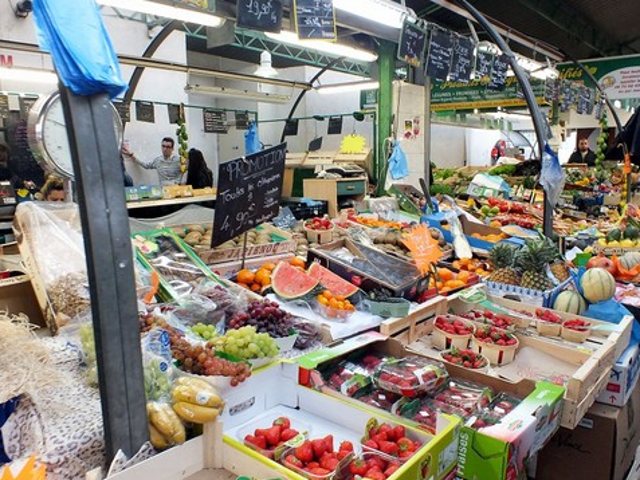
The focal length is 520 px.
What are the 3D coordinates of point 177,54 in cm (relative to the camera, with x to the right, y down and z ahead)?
(-309, -403, 1125)

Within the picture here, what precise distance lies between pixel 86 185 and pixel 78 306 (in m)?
1.15

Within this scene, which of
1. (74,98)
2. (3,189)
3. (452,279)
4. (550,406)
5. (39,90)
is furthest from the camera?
(39,90)

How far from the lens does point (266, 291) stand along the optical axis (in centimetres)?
314

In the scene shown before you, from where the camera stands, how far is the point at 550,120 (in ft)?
41.4

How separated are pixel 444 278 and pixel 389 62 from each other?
560 cm

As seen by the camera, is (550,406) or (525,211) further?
(525,211)

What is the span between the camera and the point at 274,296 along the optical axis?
306 centimetres

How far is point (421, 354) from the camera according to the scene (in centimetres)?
256

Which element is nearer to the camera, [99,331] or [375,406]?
[99,331]

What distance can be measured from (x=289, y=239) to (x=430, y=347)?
5.16ft

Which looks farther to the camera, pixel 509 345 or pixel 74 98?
pixel 509 345

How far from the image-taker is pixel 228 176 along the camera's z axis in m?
2.84

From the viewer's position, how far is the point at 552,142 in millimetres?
17080

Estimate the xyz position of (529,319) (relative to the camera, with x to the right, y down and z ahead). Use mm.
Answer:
(1268, 484, 3131)

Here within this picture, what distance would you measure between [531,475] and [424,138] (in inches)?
268

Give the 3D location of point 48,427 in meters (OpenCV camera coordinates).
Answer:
(-0.82, 0.57, 1.56)

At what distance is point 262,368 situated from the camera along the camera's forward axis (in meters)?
2.07

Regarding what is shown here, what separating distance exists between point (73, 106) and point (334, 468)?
1255 mm

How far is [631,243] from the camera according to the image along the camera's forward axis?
5.03 metres

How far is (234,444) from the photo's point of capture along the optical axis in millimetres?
1664

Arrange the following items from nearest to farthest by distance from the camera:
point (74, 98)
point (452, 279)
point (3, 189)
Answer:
1. point (74, 98)
2. point (452, 279)
3. point (3, 189)

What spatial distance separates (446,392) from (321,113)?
50.5ft
